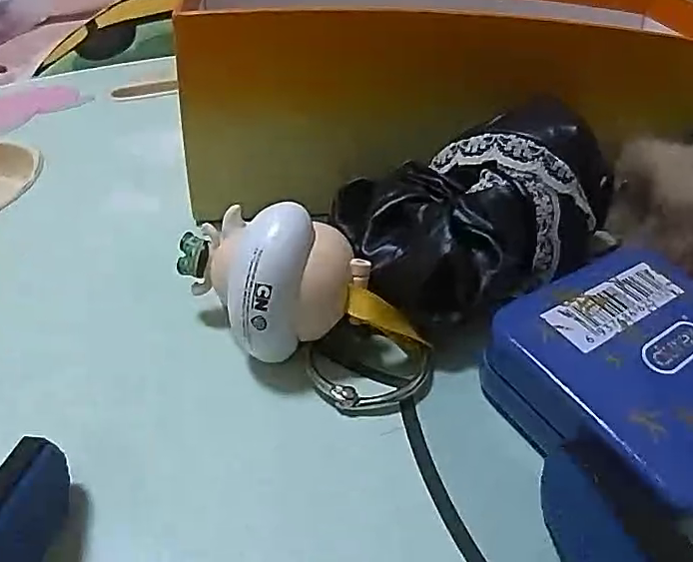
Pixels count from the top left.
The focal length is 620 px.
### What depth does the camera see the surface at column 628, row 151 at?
16.6 cm.

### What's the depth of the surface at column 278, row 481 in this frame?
It's about 11.9 cm away.

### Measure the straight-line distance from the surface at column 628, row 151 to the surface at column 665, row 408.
Estimated: 8.7 cm.

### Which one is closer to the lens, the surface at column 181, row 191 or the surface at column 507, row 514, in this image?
Looks like the surface at column 507, row 514.

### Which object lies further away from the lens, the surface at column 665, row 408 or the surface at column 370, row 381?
I think the surface at column 370, row 381.

